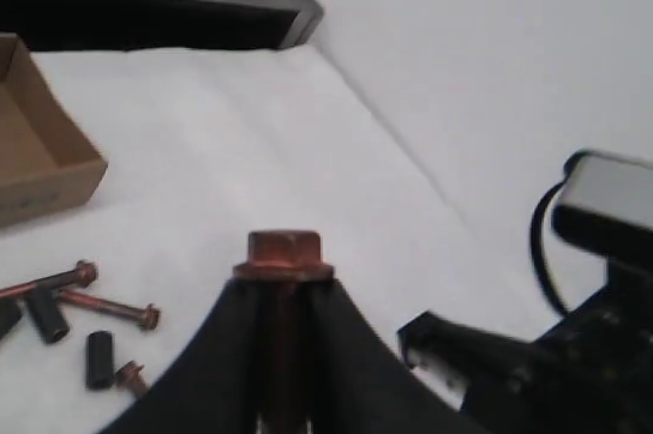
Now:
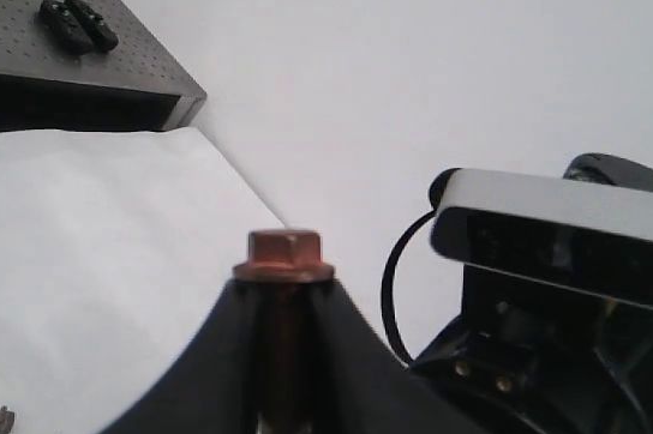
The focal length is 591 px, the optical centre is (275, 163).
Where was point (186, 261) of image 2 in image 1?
[371, 50]
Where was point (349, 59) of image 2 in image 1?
out of view
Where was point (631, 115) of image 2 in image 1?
out of view
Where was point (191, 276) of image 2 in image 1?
[376, 65]
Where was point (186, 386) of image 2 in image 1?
on the gripper
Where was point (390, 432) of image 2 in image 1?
on the gripper
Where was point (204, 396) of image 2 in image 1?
on the gripper
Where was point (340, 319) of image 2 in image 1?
on the gripper
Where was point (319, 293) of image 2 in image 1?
on the gripper
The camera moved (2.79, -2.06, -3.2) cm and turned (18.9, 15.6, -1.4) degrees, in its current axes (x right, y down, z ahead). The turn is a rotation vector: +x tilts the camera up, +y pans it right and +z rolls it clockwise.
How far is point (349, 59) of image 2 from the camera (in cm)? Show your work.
Match in image 1: out of view, so can't triangulate
Depth by eye ≈ 86.6 cm
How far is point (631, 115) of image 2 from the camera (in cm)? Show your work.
Match in image 1: out of view, so can't triangulate
Depth by eye ≈ 69.7 cm
